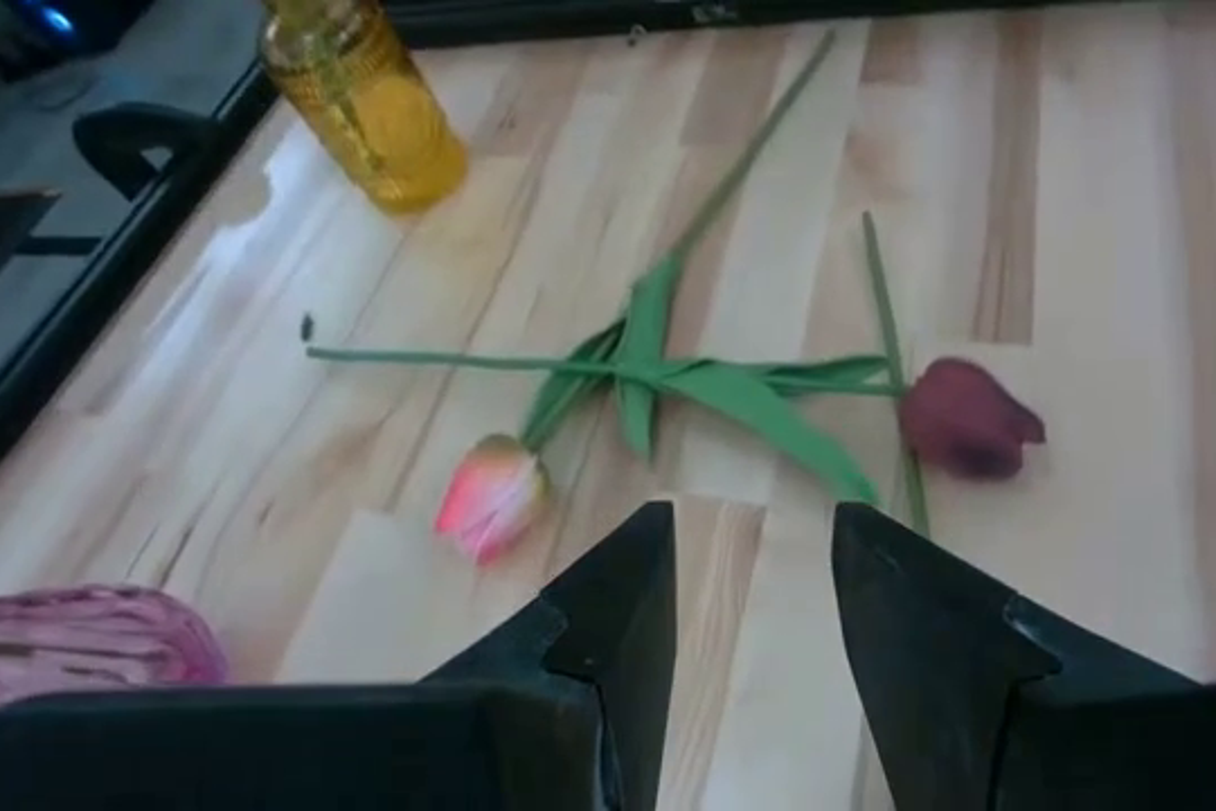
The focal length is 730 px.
- the pink tulip at column 496, row 494_width: 4.0 cm
- camera-to-pink tulip at column 496, row 494 distance: 26.5 cm
- grip width for the dark red tulip at column 967, row 426: 4.4 cm
- the dark red tulip at column 967, row 426–the thin green stem at column 868, row 221 distance: 12.4 cm
